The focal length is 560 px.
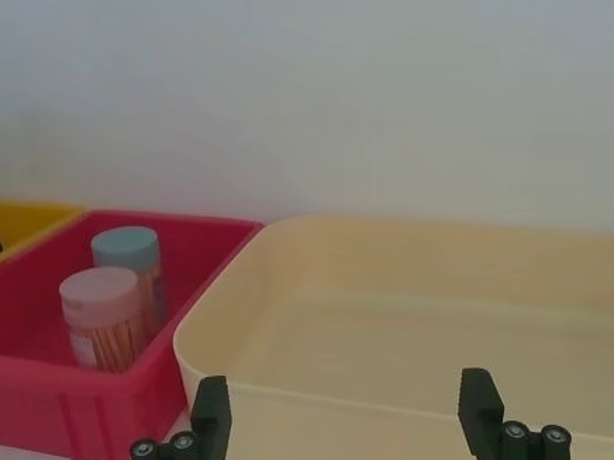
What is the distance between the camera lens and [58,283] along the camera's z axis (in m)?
0.489

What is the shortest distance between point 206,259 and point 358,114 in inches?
7.78

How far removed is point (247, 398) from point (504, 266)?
27.3cm

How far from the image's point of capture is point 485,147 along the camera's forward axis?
0.442 m

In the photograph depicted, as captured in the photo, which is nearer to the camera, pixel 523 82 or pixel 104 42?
pixel 523 82

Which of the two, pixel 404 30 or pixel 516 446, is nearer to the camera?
pixel 516 446

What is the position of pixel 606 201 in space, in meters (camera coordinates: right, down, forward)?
(0.234, -0.022, 0.426)

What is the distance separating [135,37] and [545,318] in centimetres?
42.1

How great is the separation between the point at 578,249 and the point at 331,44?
256 mm

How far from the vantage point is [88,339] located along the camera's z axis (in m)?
0.372

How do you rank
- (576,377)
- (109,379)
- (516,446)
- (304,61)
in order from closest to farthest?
(516,446), (109,379), (576,377), (304,61)

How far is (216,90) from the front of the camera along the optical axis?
19.52 inches

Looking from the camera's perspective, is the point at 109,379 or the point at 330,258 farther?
the point at 330,258

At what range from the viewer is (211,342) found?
373 mm

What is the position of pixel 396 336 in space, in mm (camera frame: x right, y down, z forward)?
(72, 87, 442)

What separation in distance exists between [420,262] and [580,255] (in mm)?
129

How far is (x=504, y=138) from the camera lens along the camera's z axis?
435 millimetres

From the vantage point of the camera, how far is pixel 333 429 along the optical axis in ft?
0.885

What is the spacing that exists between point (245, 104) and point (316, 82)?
0.223ft

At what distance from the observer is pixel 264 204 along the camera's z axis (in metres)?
0.526

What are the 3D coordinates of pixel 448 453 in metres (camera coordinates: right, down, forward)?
(0.067, 0.106, 0.255)

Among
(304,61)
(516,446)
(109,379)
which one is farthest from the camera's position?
(304,61)

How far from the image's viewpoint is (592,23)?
38.6 centimetres
